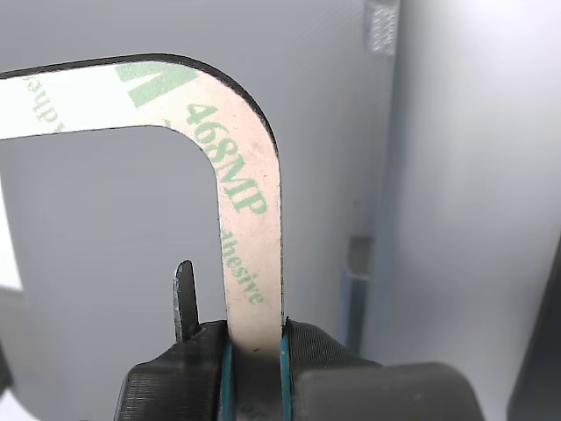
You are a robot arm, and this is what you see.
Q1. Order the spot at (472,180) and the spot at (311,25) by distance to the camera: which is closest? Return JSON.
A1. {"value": "spot at (311,25)"}

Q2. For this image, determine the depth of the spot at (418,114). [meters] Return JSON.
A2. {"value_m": 0.210}

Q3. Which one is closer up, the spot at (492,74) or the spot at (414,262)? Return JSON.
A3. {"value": "spot at (492,74)"}

